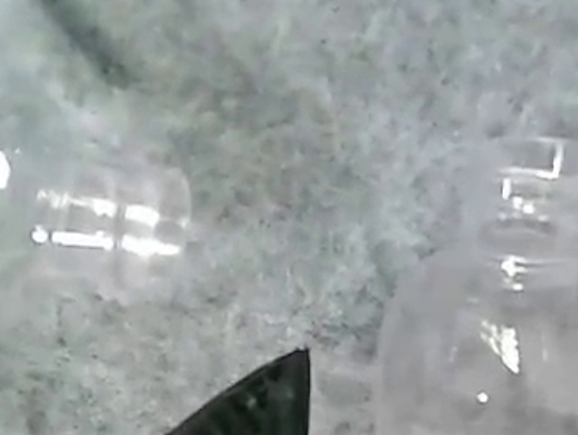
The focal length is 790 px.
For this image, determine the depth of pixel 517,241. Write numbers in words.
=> thirteen centimetres
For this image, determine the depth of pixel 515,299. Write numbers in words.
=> thirteen centimetres
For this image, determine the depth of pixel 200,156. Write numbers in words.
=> thirteen centimetres
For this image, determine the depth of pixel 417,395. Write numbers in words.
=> fourteen centimetres
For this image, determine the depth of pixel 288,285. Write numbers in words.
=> fourteen centimetres
